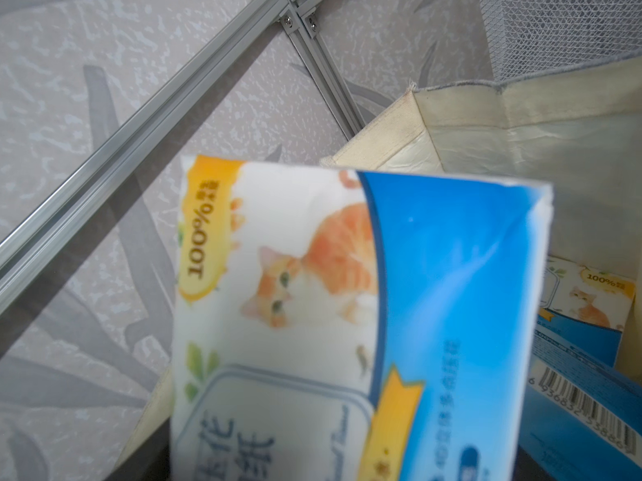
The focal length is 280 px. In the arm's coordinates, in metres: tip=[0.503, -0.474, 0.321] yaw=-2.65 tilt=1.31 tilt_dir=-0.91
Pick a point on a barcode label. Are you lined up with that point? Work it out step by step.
Barcode label: at (587, 415)
Spot straight below the gripper: (333, 398)
Offset right in the picture ≈ 0.079 m
Offset up in the picture ≈ 0.008 m, after correcting for the viewing angle (in raw pixels, the point is below the landing spot)
Picture right, in the arm's axes = (cos(yaw), sin(yaw)) = (cos(-2.65), sin(-2.65)) = (-0.882, -0.472)
Picture up, in the arm's axes = (-sin(yaw), cos(yaw)) = (0.472, -0.882)
Move = offset right × picture right + offset up × picture up = 0.079 × (-0.882, -0.472) + 0.008 × (0.472, -0.882) = (-0.066, -0.044) m
New position = tip + move = (0.503, -0.474) + (-0.066, -0.044) = (0.437, -0.518) m
Distance to move = √((-0.066)² + (-0.044)²) = 0.079 m
Lined up (within 0.02 m)? 0.079 ≥ 0.02, so no
